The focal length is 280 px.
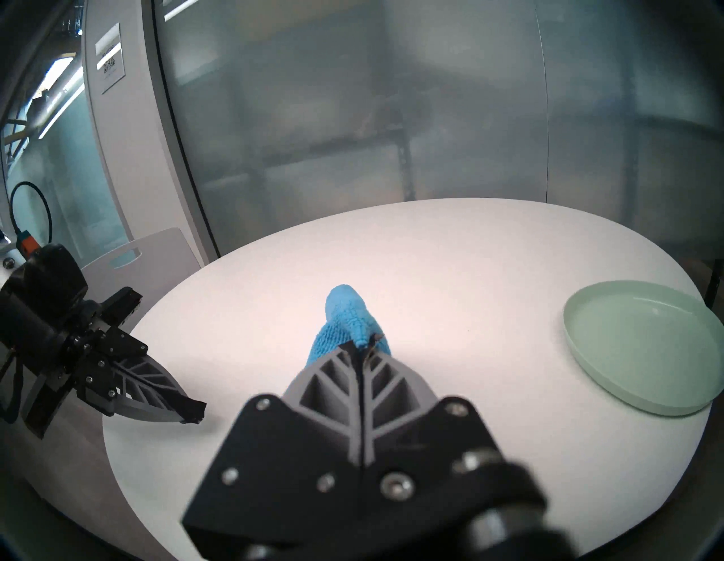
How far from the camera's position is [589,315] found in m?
0.25

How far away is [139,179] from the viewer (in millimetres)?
1120

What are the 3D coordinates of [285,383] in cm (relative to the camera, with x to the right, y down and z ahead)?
(-7.1, 10.6, 26.1)

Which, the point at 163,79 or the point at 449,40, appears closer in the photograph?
the point at 449,40

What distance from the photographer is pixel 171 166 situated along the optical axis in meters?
1.04

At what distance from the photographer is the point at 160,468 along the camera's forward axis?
18.5cm

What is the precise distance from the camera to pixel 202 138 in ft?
3.40

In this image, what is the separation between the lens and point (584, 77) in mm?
630

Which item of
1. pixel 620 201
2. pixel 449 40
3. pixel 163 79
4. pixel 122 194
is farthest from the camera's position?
pixel 122 194

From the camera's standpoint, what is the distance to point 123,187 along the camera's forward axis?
1171mm

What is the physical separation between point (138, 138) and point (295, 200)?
2.512ft

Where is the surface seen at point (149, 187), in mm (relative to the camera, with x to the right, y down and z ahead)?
(-944, -390, 1123)

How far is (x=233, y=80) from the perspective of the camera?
2.972 ft

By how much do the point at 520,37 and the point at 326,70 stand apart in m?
0.60

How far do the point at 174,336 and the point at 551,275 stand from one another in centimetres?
53.1

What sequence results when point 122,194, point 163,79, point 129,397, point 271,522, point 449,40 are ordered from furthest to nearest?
point 122,194
point 163,79
point 449,40
point 129,397
point 271,522

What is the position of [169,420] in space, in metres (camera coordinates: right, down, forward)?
(-0.143, 0.111, 0.184)

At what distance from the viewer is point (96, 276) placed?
0.72m

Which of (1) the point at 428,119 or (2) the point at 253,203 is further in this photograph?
(2) the point at 253,203

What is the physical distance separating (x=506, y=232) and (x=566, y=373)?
14.03 inches

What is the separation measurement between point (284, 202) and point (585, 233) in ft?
3.22

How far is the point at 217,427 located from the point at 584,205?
1101mm

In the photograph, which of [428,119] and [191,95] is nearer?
[428,119]
